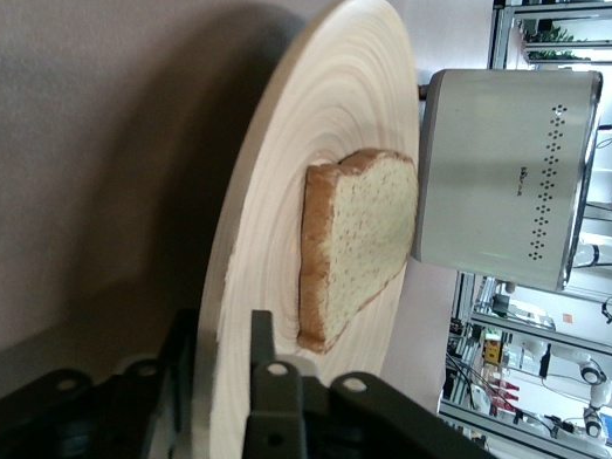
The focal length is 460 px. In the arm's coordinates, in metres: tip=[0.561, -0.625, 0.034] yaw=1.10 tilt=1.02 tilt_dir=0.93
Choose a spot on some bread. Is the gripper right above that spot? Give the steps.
Bread: pixel (360, 241)
Going straight down, the gripper lands at: (224, 354)
Gap right in the image ≈ 0.142 m
Gap up in the image ≈ -0.003 m
Image right, in the arm's axes = (cos(yaw), sin(yaw)) = (cos(1.10), sin(1.10)) = (0.454, 0.891)
Image up, in the arm's axes = (-sin(yaw), cos(yaw)) = (-0.891, 0.454)
Move = gap right · image right + gap up · image up = 0.142 · (0.454, 0.891) + (-0.003) · (-0.891, 0.454) = (0.067, 0.125) m
New position = tip + move = (0.561, -0.625) + (0.067, 0.125) = (0.628, -0.500) m
Length of the move = √(0.067² + 0.125²) = 0.142 m
Lined up (within 0.02 m)? 0.142 ≥ 0.02, so no
